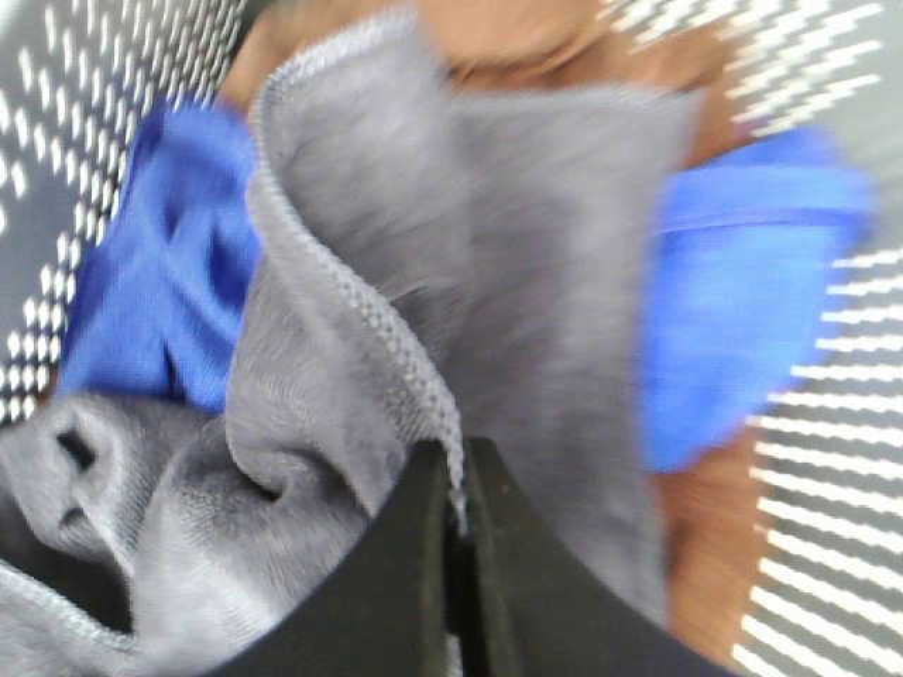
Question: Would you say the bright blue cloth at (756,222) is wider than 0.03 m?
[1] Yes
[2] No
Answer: [1] Yes

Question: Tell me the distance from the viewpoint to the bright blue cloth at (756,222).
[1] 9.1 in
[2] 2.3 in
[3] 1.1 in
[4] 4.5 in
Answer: [1] 9.1 in

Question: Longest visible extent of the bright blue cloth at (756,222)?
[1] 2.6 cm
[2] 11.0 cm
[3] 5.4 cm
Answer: [2] 11.0 cm

